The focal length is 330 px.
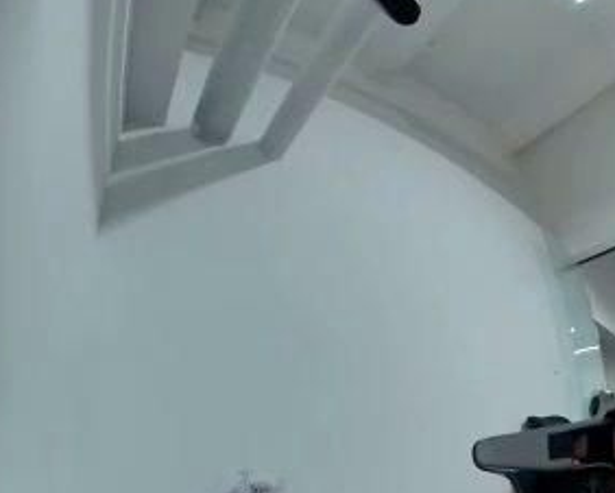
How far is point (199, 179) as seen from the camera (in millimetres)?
973

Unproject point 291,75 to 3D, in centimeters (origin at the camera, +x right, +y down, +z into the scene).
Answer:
(-5.4, -90.9, 178.5)

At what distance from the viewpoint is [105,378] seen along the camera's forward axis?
1.860 feet

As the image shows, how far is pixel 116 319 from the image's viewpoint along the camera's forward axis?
0.65 meters

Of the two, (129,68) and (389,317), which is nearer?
(129,68)

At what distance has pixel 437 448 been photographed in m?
0.97

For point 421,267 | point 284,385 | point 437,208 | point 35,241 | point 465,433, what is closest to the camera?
point 35,241

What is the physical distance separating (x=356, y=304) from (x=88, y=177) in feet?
2.67

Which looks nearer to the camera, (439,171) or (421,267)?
(421,267)

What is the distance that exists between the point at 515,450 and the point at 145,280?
0.76 metres

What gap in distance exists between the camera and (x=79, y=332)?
1.923 feet

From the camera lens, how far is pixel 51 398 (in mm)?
363

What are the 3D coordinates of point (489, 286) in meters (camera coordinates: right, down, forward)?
(0.892, 0.153, 1.603)

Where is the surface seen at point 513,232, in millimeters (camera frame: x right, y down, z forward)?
(1313, -150, 2115)

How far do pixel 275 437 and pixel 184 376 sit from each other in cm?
27.5

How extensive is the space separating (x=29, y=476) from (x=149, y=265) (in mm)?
571

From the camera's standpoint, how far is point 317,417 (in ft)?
2.58

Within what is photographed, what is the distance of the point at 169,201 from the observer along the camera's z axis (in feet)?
2.89

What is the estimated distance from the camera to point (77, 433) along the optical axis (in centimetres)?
47.7

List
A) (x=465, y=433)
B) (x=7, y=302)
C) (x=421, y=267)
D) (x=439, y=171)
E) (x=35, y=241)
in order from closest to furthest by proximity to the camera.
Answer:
1. (x=7, y=302)
2. (x=35, y=241)
3. (x=465, y=433)
4. (x=421, y=267)
5. (x=439, y=171)

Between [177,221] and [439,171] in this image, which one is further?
[439,171]

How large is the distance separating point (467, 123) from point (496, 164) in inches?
17.02

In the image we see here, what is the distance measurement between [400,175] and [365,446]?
1.18 metres
